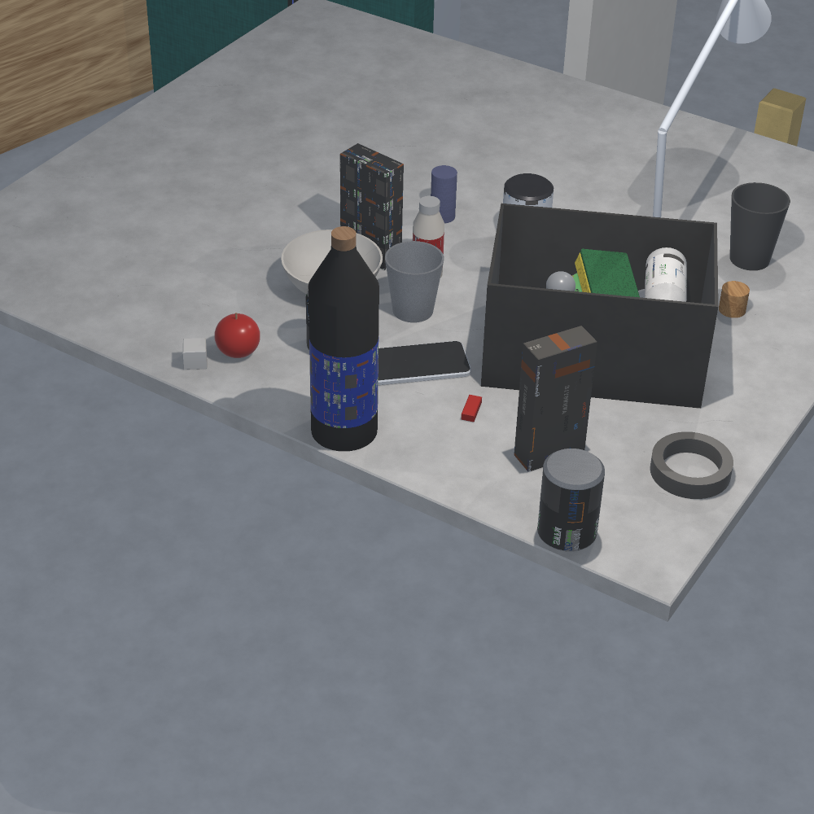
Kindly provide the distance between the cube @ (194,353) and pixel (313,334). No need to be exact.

around 0.3 m

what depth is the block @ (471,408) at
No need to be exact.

around 2.3 m

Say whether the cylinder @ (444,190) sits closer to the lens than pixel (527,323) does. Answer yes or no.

no

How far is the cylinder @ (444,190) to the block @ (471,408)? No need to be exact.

around 0.5 m

